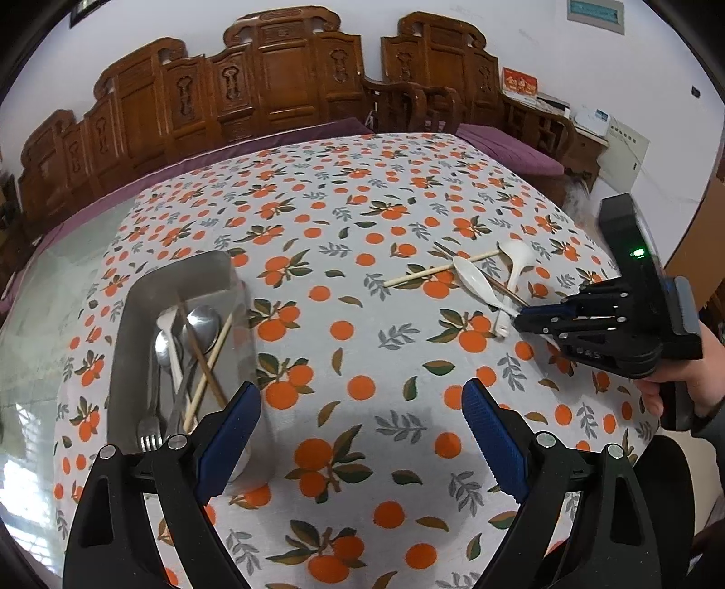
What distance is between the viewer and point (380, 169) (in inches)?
18.25

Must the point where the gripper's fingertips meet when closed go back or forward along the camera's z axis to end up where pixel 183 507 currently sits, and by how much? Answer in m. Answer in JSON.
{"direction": "back", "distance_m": 0.086}

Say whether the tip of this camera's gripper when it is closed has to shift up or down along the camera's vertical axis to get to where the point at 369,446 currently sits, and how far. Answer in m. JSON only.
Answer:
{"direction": "down", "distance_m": 0.066}

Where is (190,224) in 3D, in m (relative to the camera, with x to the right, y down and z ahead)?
(-0.271, -0.132, 0.366)

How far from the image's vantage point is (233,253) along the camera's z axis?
0.31 m

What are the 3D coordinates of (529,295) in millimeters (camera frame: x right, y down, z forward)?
(189, -14, 276)

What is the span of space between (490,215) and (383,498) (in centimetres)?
39.2

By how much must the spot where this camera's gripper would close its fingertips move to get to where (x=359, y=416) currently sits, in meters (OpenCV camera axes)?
(-0.002, 0.047, 0.068)

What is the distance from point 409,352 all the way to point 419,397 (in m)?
0.04

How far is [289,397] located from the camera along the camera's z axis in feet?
0.68

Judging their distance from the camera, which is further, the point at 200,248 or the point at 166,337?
the point at 200,248

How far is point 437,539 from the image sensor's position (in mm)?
138

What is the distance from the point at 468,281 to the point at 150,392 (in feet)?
1.10

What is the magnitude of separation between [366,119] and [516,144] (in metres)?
0.70

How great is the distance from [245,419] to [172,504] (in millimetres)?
54

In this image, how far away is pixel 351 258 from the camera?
30.7 centimetres

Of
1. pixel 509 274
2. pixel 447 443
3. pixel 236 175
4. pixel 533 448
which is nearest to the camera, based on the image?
pixel 533 448

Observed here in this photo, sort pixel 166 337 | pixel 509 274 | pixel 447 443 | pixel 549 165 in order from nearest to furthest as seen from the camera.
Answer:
pixel 447 443
pixel 166 337
pixel 509 274
pixel 549 165

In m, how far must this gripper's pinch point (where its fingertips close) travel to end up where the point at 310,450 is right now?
0.09

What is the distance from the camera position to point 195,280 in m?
0.25

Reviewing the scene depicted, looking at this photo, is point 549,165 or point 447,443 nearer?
point 447,443

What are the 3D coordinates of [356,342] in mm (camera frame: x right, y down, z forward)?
(-5, 29, 240)

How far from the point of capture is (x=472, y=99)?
3.638ft

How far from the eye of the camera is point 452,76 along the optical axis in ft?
3.33

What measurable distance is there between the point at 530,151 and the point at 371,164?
0.95 metres

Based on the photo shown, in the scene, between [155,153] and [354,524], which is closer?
[354,524]

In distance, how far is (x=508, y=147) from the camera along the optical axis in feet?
2.93
